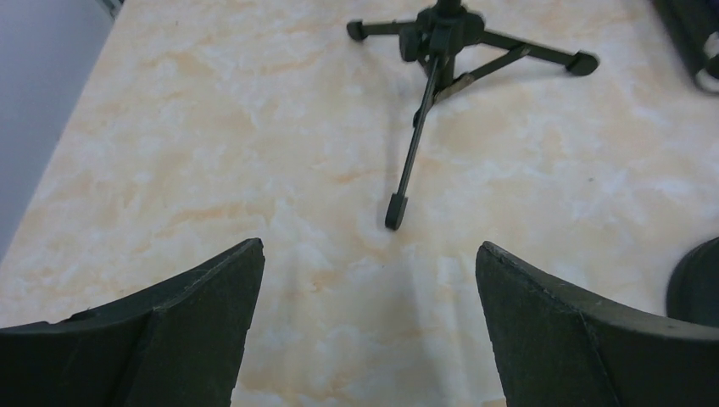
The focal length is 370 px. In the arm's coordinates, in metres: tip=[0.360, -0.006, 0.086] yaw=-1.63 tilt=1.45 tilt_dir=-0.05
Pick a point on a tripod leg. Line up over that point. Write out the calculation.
Tripod leg: at (398, 201)
Going straight down, the gripper lands at: (381, 304)
Error right in the image ≈ 0.013 m
Error up in the image ≈ 0.057 m
Image right, in the arm's axes = (cos(yaw), sin(yaw)) = (cos(-1.63), sin(-1.63)) = (-0.059, -0.998)
Image up, in the arm's axes = (-sin(yaw), cos(yaw)) = (0.998, -0.059)
Move = error right × image right + error up × image up = 0.013 × (-0.059, -0.998) + 0.057 × (0.998, -0.059) = (0.056, -0.016) m
Target = tip + move = (0.360, -0.006) + (0.056, -0.016) = (0.416, -0.022) m
Distance to move = √(0.056² + (-0.016)²) = 0.058 m
Lined up to begin with (within 0.02 m)? 0.058 ≥ 0.02, so no
